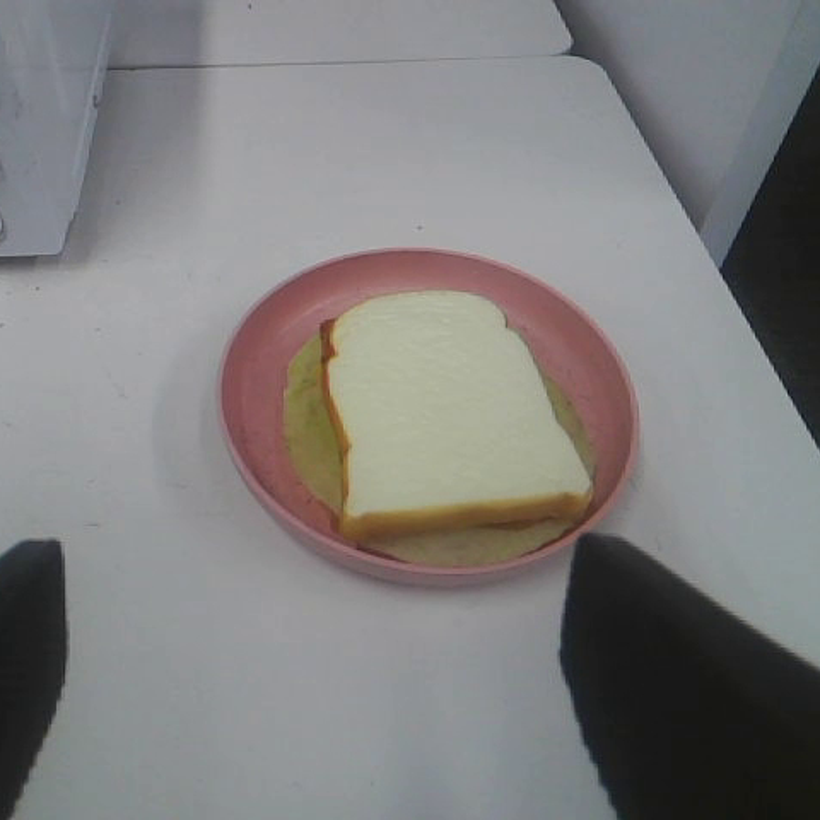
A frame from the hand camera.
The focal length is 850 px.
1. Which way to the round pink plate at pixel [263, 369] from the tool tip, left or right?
Hmm, left.
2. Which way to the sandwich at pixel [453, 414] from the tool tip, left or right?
Hmm, right.
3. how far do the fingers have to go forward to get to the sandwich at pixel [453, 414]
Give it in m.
0.254 m ahead.
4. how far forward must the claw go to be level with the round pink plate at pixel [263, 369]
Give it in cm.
Something like 32.3 cm.
